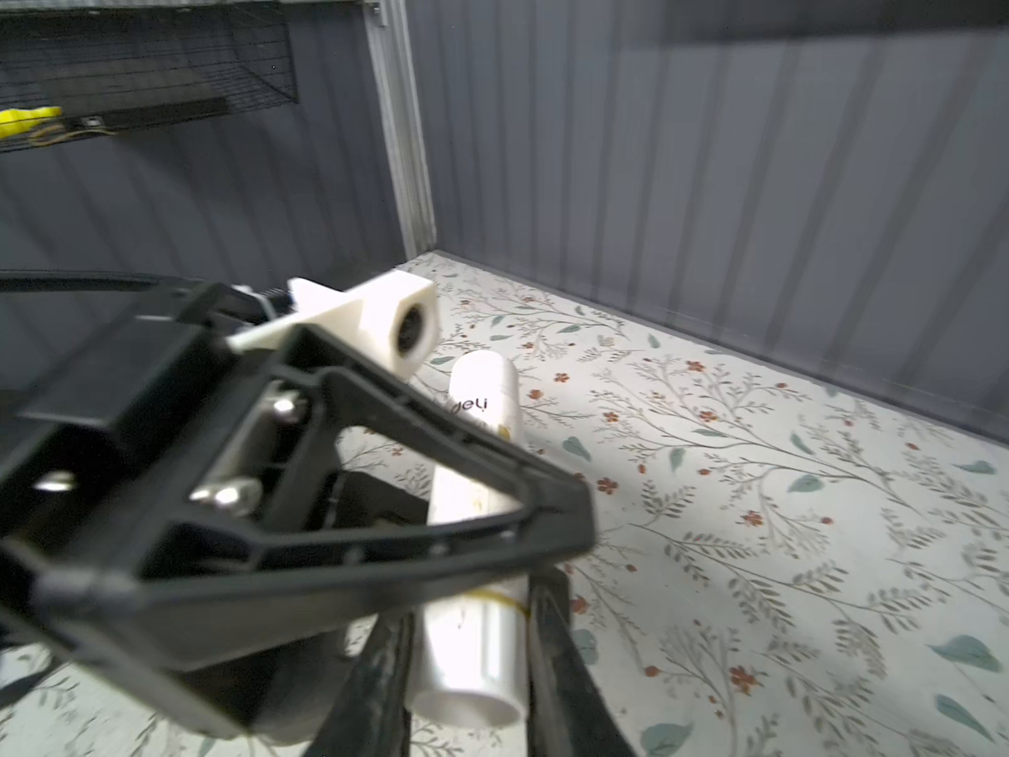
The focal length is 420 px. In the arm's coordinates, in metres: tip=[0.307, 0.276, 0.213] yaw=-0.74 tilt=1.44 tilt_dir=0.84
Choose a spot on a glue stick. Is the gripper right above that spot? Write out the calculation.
Glue stick: pixel (470, 660)
Spot straight below the gripper: (466, 611)
Gap right in the image ~ 0.001 m
Gap up in the image ~ -0.016 m
Image right, in the arm's axes = (cos(yaw), sin(yaw)) = (cos(-0.74), sin(-0.74)) = (0.738, -0.674)
Image up, in the arm's axes = (-sin(yaw), cos(yaw)) = (0.674, 0.738)
Move = gap right * image right + gap up * image up = 0.001 * (0.738, -0.674) + (-0.016) * (0.674, 0.738) = (-0.010, -0.012) m
New position = tip + move = (0.307, 0.276) + (-0.010, -0.012) = (0.297, 0.264) m
Distance to move = sqrt((-0.010)**2 + (-0.012)**2) = 0.016 m
Lined up (within 0.02 m)? 0.016 < 0.02, so yes
